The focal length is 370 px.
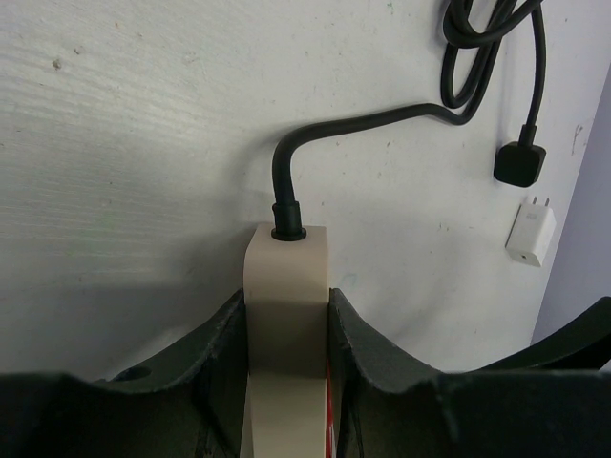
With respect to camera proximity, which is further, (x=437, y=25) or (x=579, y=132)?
(x=579, y=132)

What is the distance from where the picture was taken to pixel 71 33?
0.100 metres

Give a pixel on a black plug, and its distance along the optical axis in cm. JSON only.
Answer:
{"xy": [518, 162], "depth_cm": 31.9}

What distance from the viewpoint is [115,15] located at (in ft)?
0.347

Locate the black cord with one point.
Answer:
(287, 162)

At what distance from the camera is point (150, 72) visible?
0.380 feet

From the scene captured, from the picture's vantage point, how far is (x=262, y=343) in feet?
0.411

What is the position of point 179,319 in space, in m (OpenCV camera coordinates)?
(-0.050, 0.033, 0.142)

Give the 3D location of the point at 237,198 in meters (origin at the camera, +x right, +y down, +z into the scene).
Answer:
(-0.030, -0.013, 0.149)

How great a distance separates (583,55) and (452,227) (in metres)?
0.364

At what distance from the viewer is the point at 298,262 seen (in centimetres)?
11.9

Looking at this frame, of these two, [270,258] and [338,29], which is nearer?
[270,258]

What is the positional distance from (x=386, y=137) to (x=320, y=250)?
11.3cm

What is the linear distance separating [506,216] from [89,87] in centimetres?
39.2

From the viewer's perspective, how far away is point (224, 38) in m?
0.131

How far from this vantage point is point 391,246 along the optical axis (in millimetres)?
241

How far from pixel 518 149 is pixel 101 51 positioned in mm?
319

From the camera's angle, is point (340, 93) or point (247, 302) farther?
point (340, 93)

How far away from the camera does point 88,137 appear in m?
0.108

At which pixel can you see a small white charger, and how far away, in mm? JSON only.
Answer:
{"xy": [530, 234], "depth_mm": 398}
